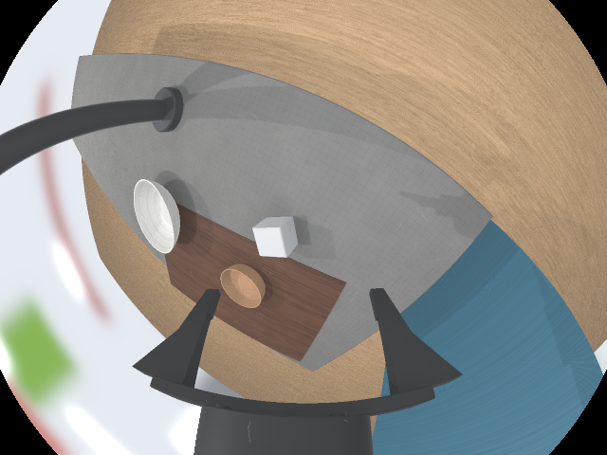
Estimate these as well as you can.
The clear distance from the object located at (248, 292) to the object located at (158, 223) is 0.115 m.
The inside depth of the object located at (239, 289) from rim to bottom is 0.021 m.
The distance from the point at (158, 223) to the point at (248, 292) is 0.277 m.
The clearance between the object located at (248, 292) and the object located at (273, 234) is 0.073 m.
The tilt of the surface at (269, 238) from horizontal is 0°.
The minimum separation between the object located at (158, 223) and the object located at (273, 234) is 0.181 m.
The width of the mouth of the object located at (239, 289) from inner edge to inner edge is 0.089 m.
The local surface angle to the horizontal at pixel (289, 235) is 90°.
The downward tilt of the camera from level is 59°.
